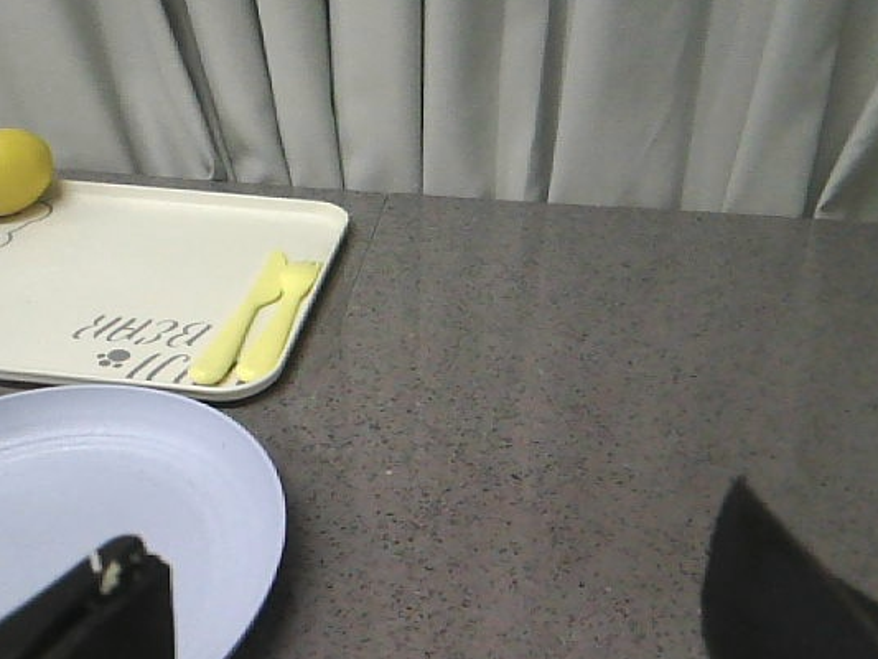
Q: Determine the axial distance between the fingertips and the plate @ 12,483. Report lengths in millimetres.
A: ~269 millimetres
Q: What side-to-side motion aligns the claw with the plate @ 12,483, in millimetres?
A: Left 210 millimetres
